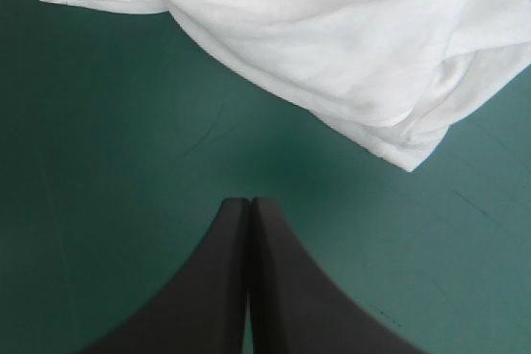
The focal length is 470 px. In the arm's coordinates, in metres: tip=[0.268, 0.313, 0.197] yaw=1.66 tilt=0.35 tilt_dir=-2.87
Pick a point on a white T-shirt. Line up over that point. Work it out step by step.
White T-shirt: pixel (381, 13)
Spot straight below the gripper: (262, 164)
Gap right in the image ~ 0.057 m
Gap up in the image ~ 0.078 m
Image right, in the arm's axes = (cos(yaw), sin(yaw)) = (cos(1.66), sin(1.66)) = (-0.089, 0.996)
Image up, in the arm's axes = (-sin(yaw), cos(yaw)) = (-0.996, -0.089)
Move = gap right * image right + gap up * image up = 0.057 * (-0.089, 0.996) + 0.078 * (-0.996, -0.089) = (-0.083, 0.050) m
New position = tip + move = (0.268, 0.313) + (-0.083, 0.050) = (0.185, 0.363) m
Length of the move = sqrt((-0.083)**2 + 0.050**2) = 0.097 m
Lined up before the move (within 0.02 m)? 0.097 >= 0.02, so no
